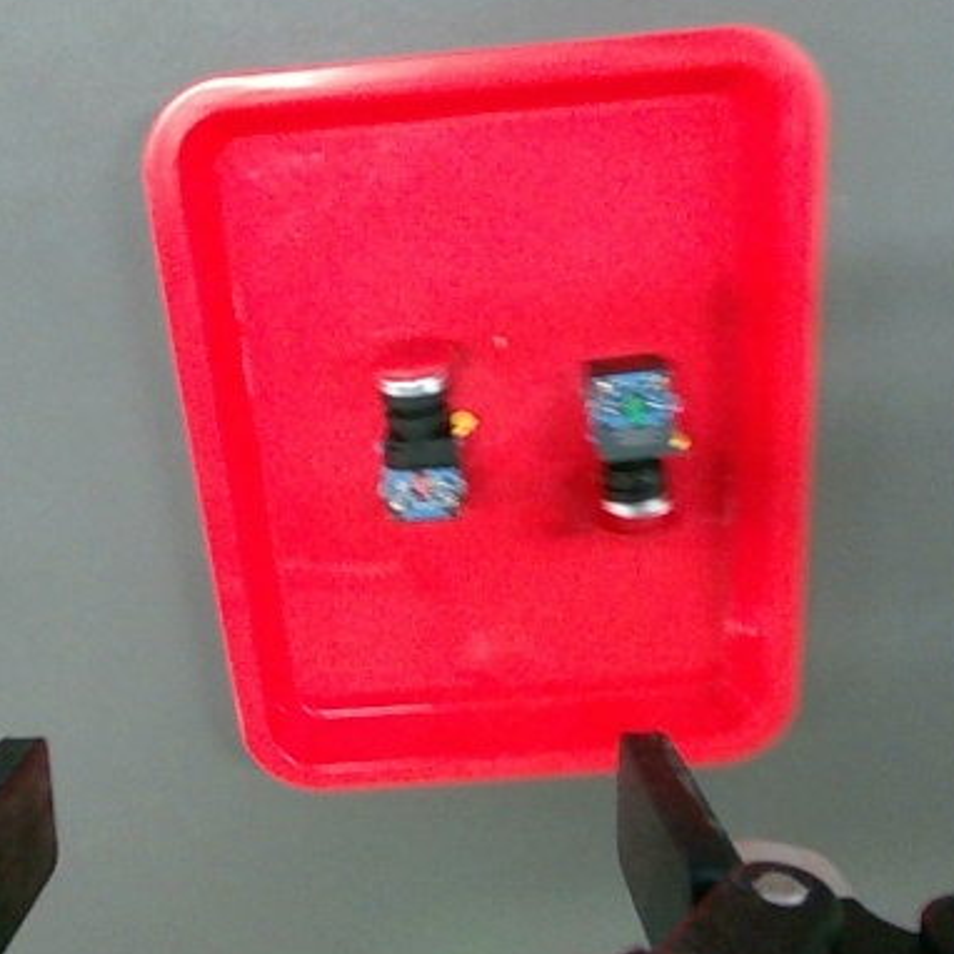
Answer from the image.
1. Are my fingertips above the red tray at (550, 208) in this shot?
no
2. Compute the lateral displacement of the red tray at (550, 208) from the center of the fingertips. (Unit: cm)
7.4 to the right
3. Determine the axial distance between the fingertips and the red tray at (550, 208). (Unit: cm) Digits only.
25.8
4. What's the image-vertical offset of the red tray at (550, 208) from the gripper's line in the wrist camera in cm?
13.5 up
